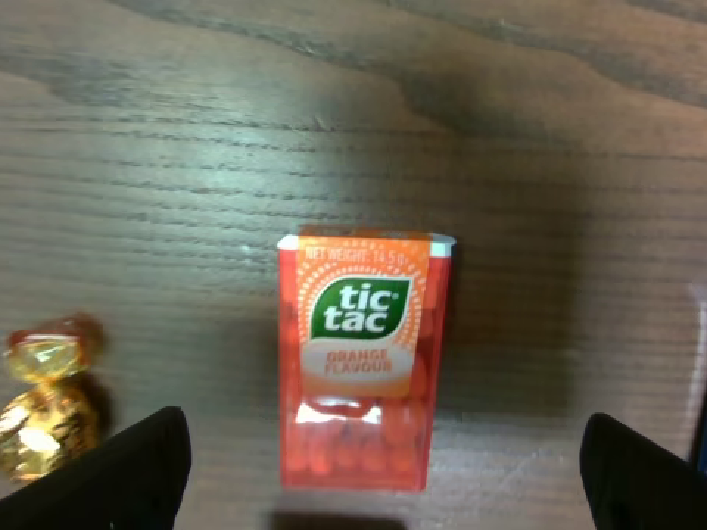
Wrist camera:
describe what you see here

a small orange flavour tic tac box is lying on a dark wood-grain surface, with something wrapped in shiny gold foil off to the left. two black gripper fingers poke in from the bottom corners, and a bit of something dark shows at the right edge.

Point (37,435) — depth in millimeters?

About 112 millimeters from the camera.

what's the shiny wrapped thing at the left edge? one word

candy

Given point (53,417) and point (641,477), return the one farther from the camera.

The more distant is point (53,417).

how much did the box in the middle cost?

can't tell from the photo

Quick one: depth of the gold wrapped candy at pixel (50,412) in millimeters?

That's 114 millimeters.

